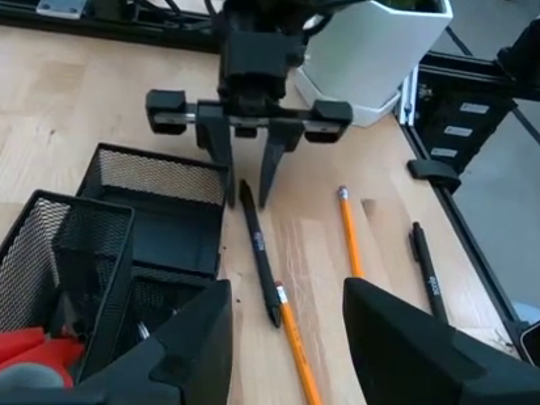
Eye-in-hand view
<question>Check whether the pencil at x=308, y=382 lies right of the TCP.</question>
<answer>Yep.</answer>
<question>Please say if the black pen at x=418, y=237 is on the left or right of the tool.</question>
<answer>Right, as far as I can tell.</answer>
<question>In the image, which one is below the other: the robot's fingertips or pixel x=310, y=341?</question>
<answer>Pixel x=310, y=341 appears below the robot's fingertips in the image.</answer>
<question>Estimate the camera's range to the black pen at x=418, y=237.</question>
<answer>About 379mm.</answer>
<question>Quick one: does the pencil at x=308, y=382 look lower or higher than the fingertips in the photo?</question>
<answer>In the photo, the pencil at x=308, y=382 appears lower than the fingertips.</answer>
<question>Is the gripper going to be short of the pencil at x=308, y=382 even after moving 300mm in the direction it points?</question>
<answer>Nope.</answer>
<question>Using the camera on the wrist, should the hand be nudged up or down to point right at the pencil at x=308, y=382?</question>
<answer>Down, toward the pencil at x=308, y=382.</answer>
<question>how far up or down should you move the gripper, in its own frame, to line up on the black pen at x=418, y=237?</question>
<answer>Shift 91mm down.</answer>
